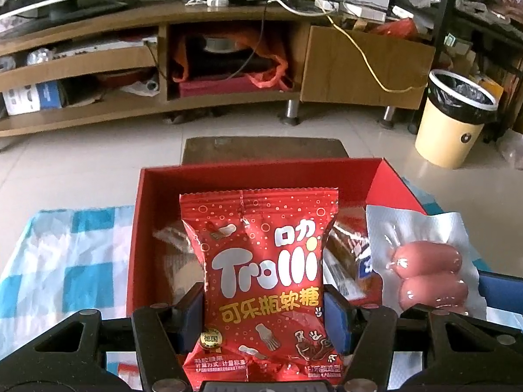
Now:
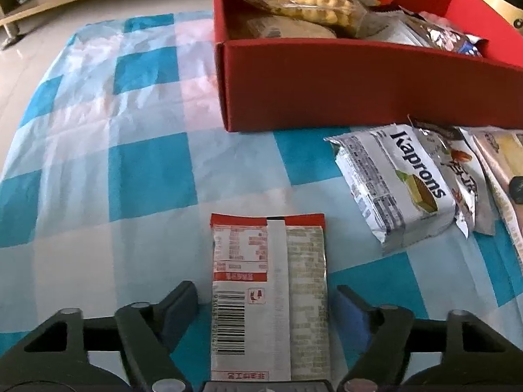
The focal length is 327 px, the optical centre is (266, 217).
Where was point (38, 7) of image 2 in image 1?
[10, 130]
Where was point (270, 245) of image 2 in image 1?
out of view
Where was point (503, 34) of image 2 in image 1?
hidden
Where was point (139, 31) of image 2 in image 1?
[84, 234]
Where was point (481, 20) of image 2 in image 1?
[399, 203]
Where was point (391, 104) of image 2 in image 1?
hidden
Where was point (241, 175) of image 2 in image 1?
out of view
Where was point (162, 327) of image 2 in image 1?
on the gripper
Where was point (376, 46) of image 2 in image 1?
hidden
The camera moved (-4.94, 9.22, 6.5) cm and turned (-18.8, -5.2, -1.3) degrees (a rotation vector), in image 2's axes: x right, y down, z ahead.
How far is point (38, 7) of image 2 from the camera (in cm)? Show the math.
Same point in image 1: (10, 130)
Lens distortion: too large to triangulate
Depth ~ 64.3 cm
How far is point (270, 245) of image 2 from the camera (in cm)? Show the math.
Same point in image 1: out of view, so can't triangulate
Depth ~ 16.7 cm
